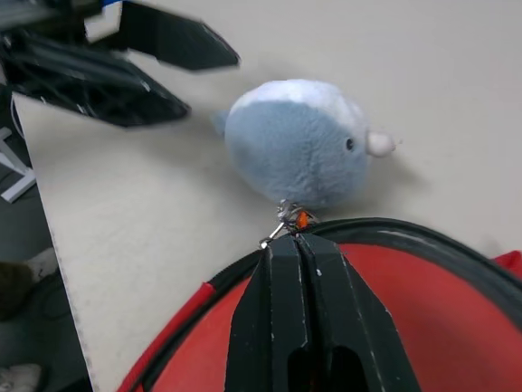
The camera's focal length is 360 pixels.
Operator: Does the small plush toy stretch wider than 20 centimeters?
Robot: no
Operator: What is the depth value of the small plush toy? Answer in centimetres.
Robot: about 17.1 centimeters
